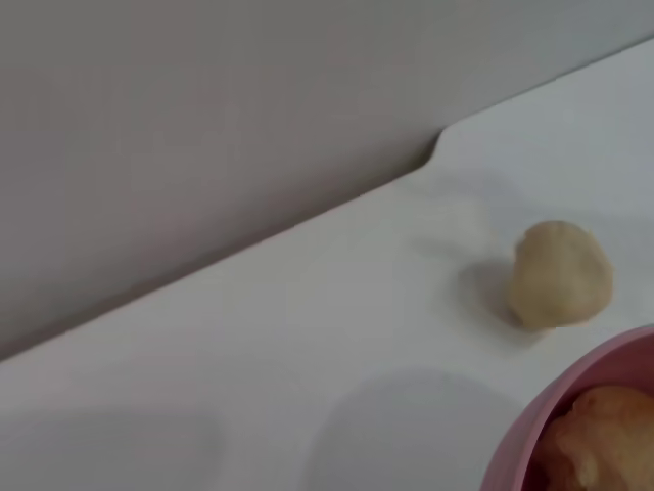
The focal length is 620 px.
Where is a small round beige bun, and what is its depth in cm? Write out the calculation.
Pixel: (562, 280)
Edges: (560, 221), (560, 325)
Size in pixels = 325 - 221 = 104 px
Actual size ≈ 6.0 cm
Distance = focal length · actual size / size in pixels = 620 · 6.0 / 104 = 35.8 cm
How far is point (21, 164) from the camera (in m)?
0.259
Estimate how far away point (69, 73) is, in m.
0.242
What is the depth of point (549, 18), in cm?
46.5
